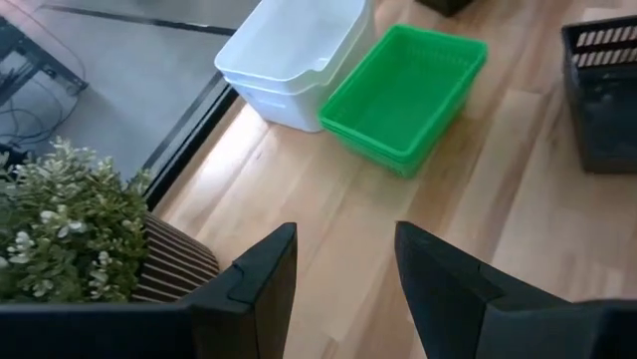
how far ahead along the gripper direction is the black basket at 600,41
10.7 inches

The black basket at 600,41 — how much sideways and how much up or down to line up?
right 11.2 inches; up 3.2 inches

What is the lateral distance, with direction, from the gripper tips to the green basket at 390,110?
right 3.0 inches

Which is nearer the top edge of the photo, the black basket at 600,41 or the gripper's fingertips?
the black basket at 600,41

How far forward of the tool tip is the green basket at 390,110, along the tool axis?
12.5 inches

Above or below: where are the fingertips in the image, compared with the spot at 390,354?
above

